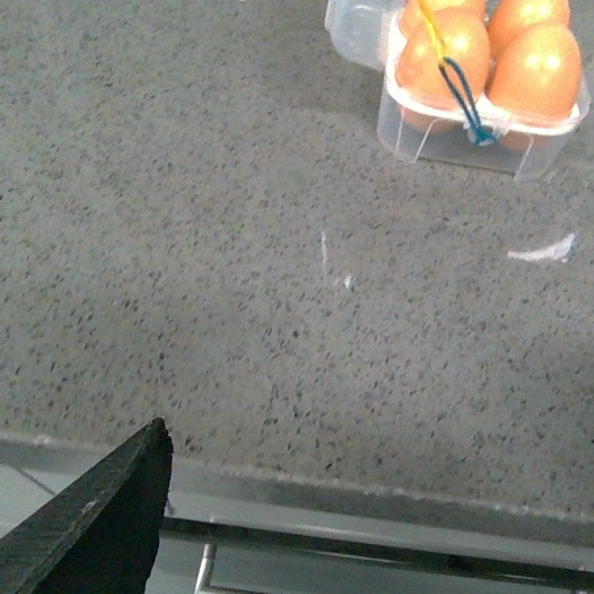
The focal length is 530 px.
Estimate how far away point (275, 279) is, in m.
0.219
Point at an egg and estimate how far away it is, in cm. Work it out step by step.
Pixel: (536, 82)
Endpoints: (499, 59), (580, 85)
Size in the image = √((580 − 499)² + (85 − 59)²) = 85 px
Actual size ≈ 3.9 cm
Depth = focal length × actual size / size in the image = 530 × 3.9 / 85 = 24.3 cm
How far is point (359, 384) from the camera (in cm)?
19.8
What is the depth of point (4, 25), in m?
0.294
